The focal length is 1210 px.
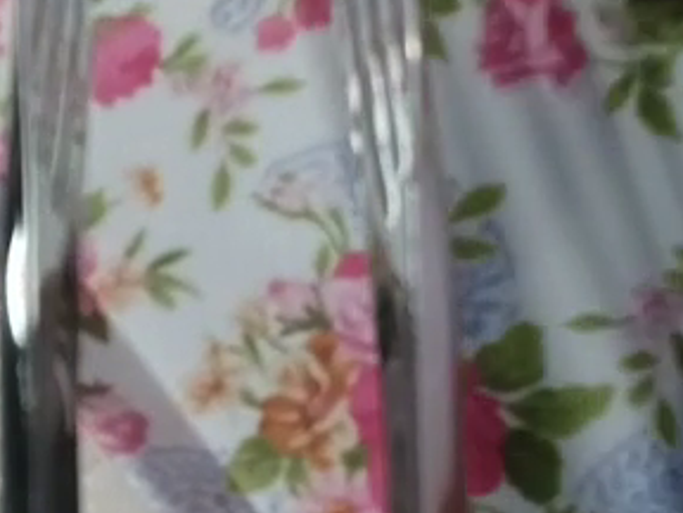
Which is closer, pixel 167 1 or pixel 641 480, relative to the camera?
pixel 641 480

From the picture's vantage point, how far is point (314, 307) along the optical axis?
0.611ft

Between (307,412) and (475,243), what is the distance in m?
0.04

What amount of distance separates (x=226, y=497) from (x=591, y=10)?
3.73 inches

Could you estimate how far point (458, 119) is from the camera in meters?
0.19

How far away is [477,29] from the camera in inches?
7.54

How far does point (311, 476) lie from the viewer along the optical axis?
0.18 meters

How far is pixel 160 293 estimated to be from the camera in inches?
7.47

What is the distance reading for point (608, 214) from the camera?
0.602 feet

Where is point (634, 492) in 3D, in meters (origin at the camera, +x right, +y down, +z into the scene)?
(0.044, 0.034, 0.175)

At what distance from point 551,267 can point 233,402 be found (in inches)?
2.07

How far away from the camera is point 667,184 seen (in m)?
0.18

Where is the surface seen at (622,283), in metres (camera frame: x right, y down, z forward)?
(0.042, 0.004, 0.181)

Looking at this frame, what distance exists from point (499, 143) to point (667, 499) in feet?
0.20

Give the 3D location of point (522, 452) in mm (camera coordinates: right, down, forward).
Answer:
(27, 29, 178)

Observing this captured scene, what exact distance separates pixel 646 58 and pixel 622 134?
0.043 ft

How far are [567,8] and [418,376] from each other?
0.12m

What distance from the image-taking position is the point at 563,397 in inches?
7.05

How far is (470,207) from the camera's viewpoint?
0.611 feet

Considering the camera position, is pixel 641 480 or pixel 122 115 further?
pixel 122 115
